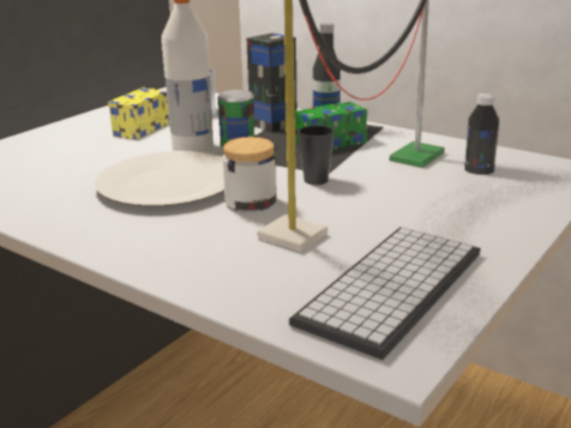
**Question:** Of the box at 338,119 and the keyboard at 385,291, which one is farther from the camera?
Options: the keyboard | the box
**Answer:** the box

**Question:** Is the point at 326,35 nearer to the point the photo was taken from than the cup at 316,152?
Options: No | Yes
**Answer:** No

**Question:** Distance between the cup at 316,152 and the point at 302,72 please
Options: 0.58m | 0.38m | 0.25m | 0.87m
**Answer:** 0.87m

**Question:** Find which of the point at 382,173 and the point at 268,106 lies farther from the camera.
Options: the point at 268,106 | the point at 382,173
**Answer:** the point at 268,106

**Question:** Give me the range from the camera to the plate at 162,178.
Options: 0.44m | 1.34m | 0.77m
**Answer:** 1.34m

